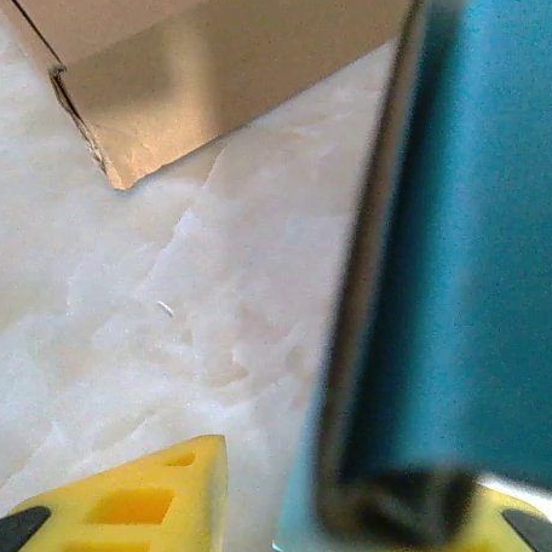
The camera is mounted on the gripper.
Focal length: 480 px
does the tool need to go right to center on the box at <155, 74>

no

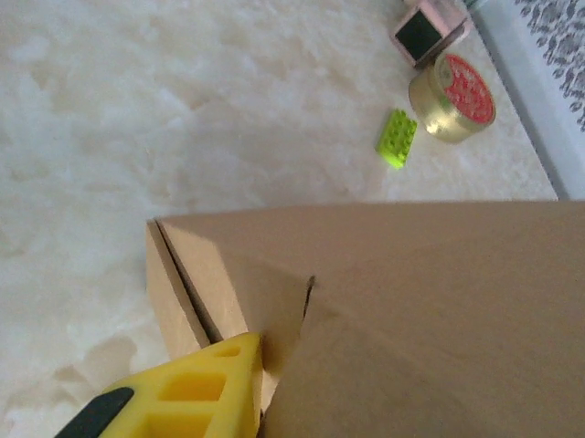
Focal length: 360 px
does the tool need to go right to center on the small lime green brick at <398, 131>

yes

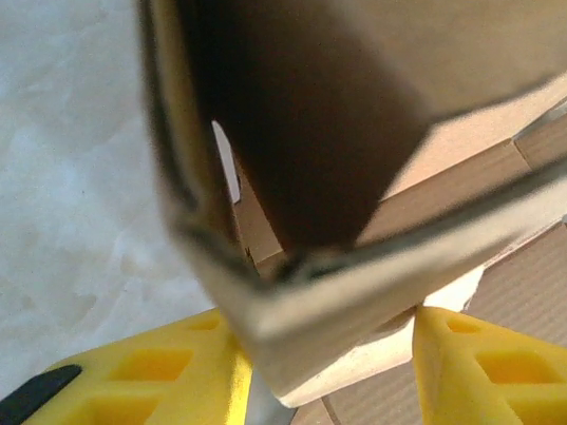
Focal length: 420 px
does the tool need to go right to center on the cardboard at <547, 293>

yes

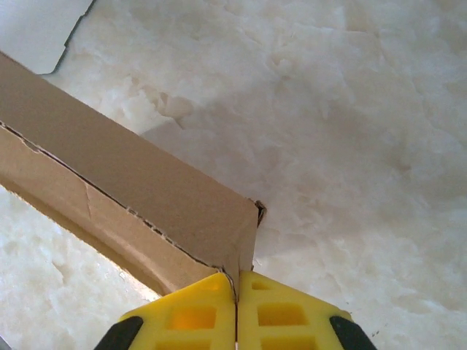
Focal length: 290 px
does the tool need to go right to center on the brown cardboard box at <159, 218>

no

